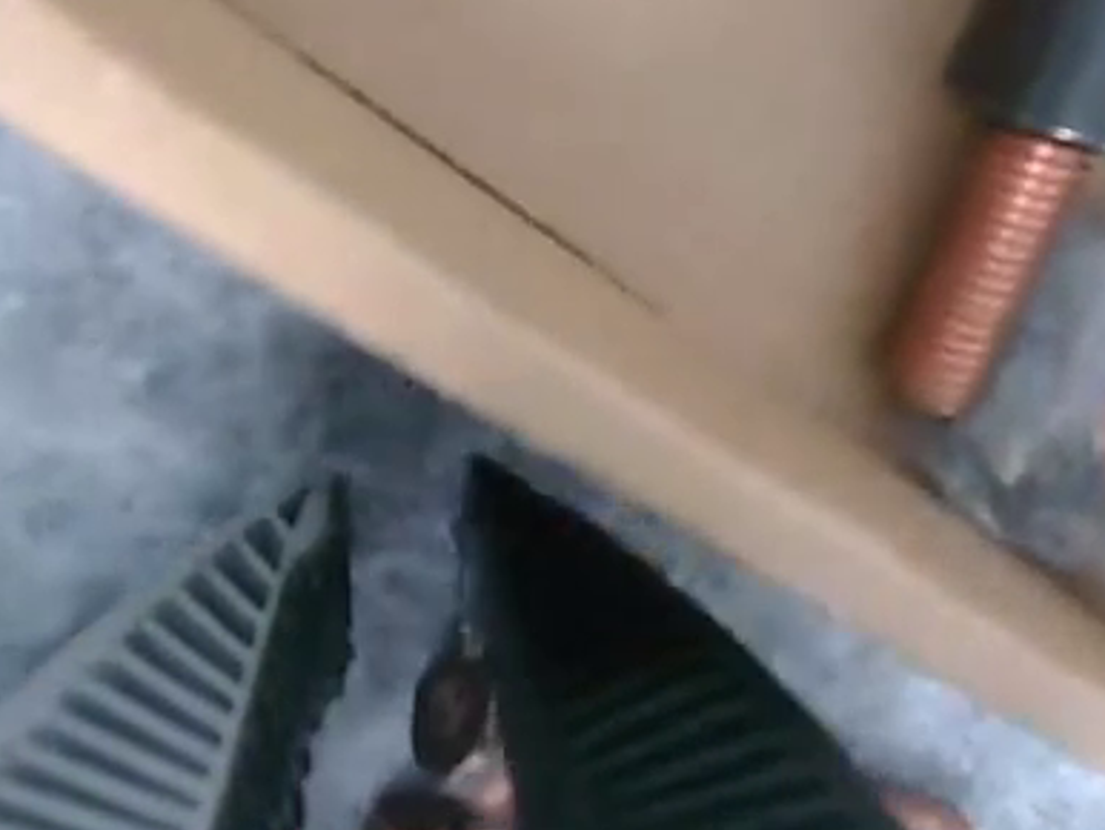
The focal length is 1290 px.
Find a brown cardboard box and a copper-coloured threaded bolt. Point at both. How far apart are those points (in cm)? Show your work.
Brown cardboard box: at (519, 7), depth ≈ 10.7 cm
Copper-coloured threaded bolt: at (1020, 184), depth ≈ 10.9 cm
Gap in the image plane ≈ 4.5 cm
Depth gap = 10.9 - 10.7 = 0.2 cm
Distance = √(gap in the image plane² + depth gap²) = √(4.5² + 0.2²) = 4.5 cm
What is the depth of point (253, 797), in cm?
9.5
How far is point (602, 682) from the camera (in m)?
0.097
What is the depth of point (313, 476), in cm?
11.6
